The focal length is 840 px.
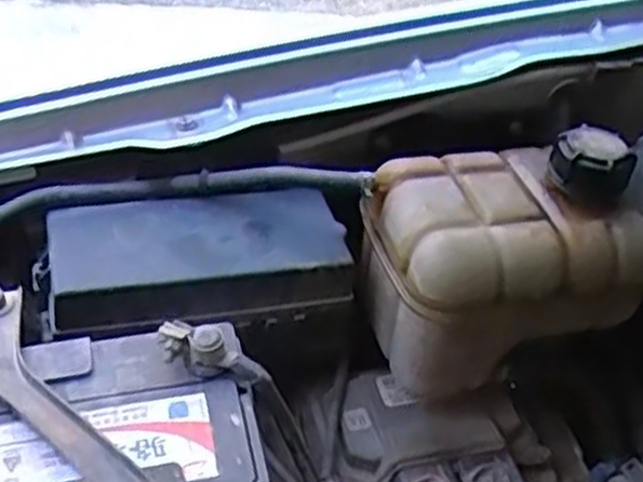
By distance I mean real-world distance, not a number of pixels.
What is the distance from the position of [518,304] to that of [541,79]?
8.22 inches

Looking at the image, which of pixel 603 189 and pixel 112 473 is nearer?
pixel 112 473

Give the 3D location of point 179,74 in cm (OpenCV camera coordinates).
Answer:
(-10.3, -12.2, 61.6)

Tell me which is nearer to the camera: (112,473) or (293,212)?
(112,473)

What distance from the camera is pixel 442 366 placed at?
590mm

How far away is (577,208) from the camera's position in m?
0.594

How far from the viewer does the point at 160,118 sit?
0.626 meters

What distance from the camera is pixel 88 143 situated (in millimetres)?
609

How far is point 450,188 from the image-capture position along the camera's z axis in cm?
59.6

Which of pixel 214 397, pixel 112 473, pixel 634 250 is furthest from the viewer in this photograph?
pixel 634 250

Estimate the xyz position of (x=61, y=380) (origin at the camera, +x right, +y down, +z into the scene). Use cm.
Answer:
(-14.6, 7.8, 47.3)

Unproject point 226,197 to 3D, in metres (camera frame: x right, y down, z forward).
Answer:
(-0.071, -0.033, 0.629)

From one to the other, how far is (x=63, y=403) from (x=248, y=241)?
0.186m

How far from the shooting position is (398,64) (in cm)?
67.2

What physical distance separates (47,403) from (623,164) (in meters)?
0.408

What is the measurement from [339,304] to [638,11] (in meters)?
0.379

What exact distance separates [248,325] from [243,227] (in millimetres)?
71

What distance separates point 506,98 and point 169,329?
0.357 metres

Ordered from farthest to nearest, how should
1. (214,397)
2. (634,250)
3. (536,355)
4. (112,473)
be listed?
(536,355)
(634,250)
(214,397)
(112,473)

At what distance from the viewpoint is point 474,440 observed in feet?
2.088

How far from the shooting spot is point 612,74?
27.37 inches

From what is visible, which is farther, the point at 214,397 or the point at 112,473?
the point at 214,397

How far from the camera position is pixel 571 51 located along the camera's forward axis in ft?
2.261
